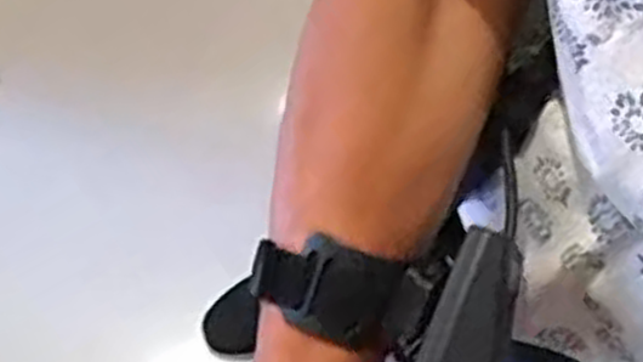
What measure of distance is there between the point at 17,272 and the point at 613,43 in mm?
1342

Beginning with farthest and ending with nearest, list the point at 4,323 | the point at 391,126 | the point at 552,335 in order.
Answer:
the point at 4,323 → the point at 552,335 → the point at 391,126

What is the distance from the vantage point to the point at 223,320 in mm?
1279

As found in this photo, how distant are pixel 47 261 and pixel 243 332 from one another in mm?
418

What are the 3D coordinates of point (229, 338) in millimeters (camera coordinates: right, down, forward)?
(-123, 209, 1275)

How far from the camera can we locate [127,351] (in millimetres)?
1593

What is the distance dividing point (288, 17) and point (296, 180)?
1226mm

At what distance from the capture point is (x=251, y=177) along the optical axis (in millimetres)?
1630

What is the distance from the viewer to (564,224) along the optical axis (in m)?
0.371

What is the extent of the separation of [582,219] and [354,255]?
0.290 feet

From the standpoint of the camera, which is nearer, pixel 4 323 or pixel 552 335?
pixel 552 335

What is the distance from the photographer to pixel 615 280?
14.34 inches

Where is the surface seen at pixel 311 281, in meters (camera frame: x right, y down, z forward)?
(-0.004, 0.037, 0.352)

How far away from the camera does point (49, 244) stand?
1.512m

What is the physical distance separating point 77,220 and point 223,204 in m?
0.249

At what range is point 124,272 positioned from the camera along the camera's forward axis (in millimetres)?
1577

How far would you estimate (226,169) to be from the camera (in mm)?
1611

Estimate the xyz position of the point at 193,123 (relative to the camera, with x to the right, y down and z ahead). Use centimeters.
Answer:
(-21.0, -9.5, 154.7)

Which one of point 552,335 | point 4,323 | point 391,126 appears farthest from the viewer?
point 4,323

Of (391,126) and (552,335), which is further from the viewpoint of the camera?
(552,335)

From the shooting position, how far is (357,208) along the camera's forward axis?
35.1cm
